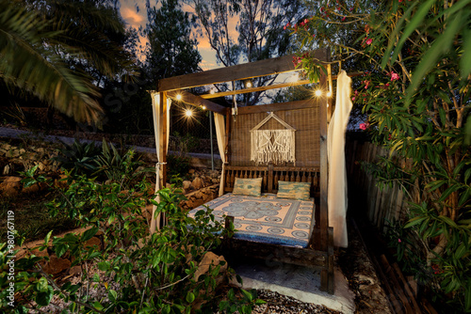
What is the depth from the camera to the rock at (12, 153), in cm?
374.0
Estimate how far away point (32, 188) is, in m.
3.227
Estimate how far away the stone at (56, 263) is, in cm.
208.4
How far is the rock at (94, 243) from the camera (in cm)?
246.6
